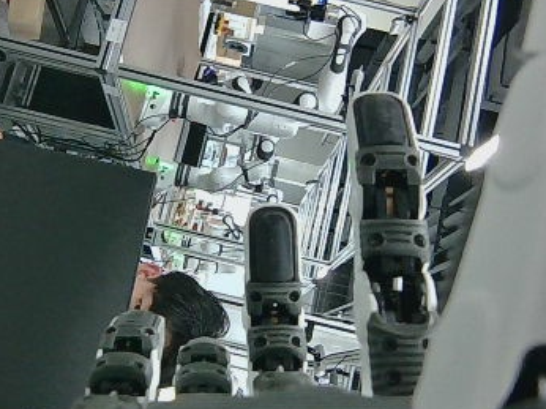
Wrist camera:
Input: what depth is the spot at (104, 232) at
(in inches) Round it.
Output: 24
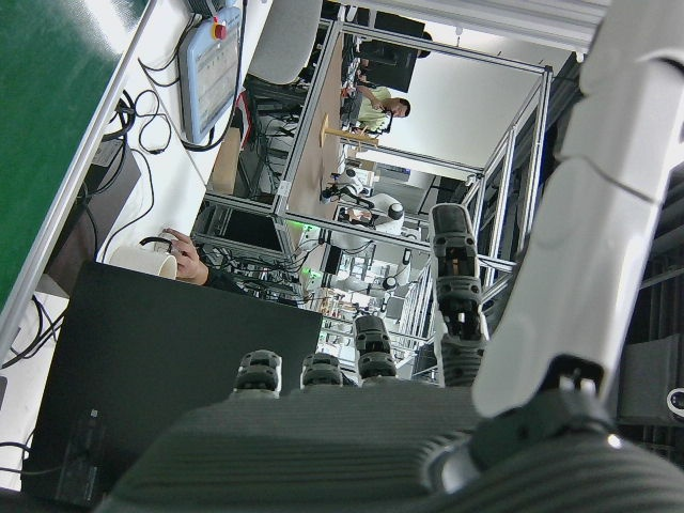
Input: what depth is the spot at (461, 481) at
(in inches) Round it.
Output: 3
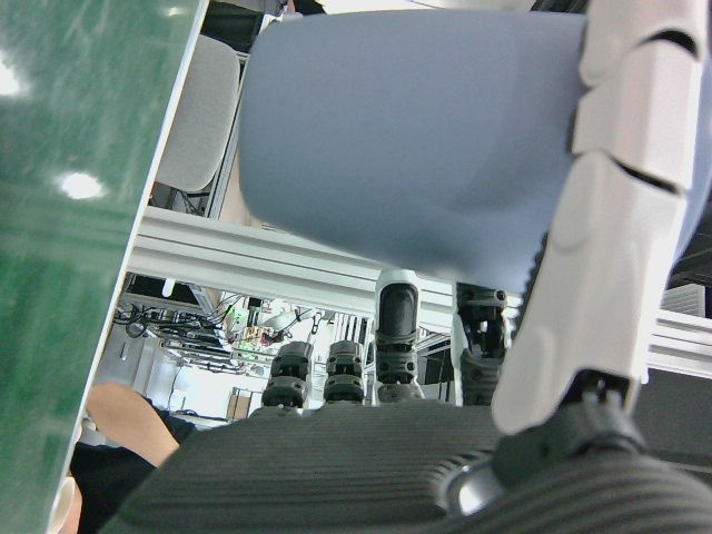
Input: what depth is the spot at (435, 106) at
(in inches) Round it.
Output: 4
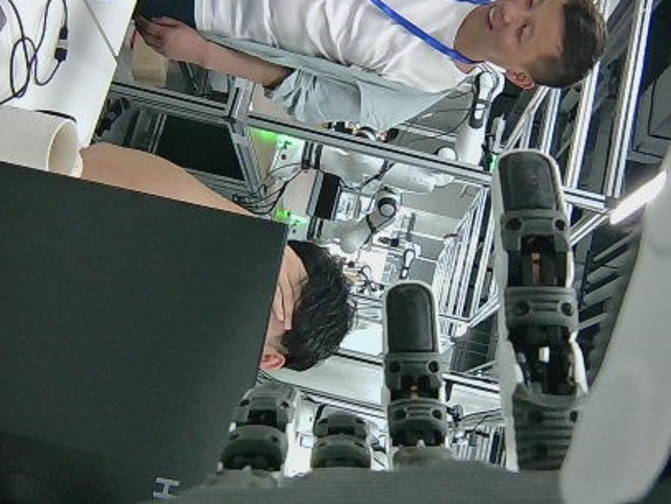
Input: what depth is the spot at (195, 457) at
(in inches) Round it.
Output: 24
